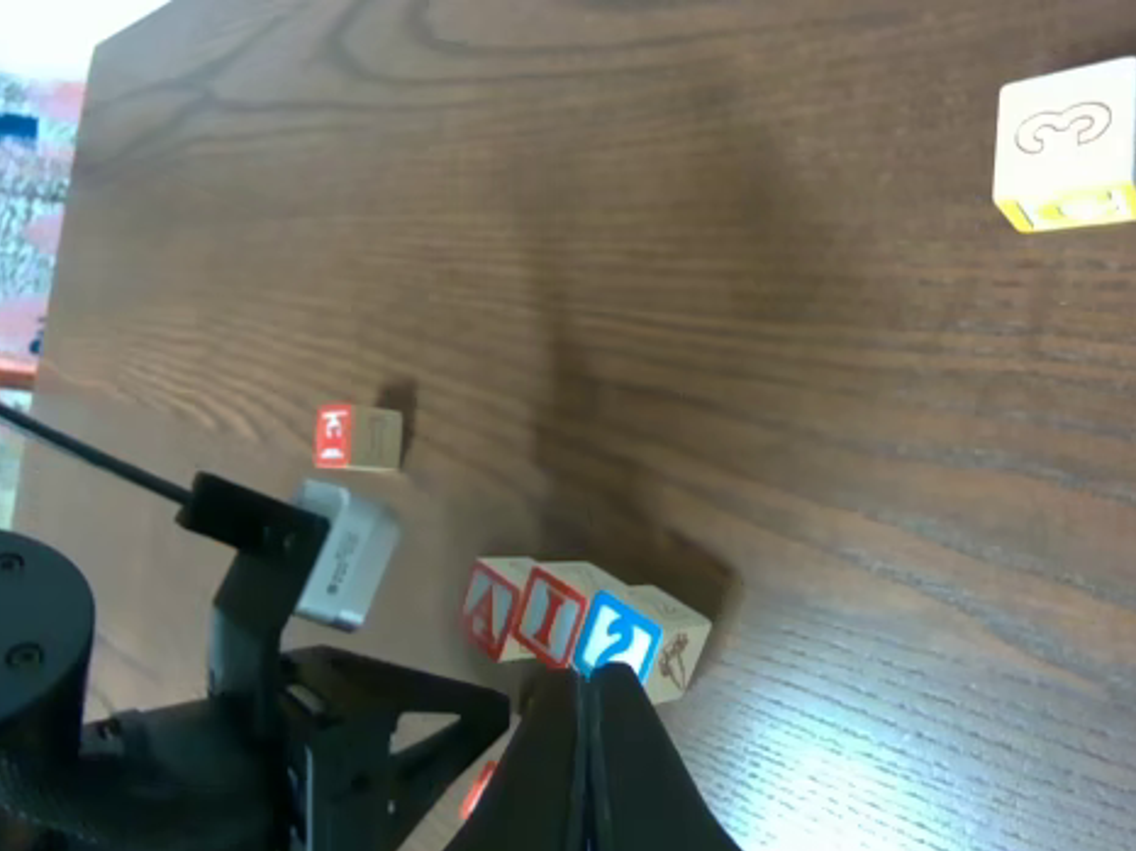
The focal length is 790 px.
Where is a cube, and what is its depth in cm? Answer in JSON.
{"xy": [1076, 113], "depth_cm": 18.6}
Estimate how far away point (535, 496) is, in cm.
33.1
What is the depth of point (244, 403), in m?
0.51
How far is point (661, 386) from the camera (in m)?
0.29
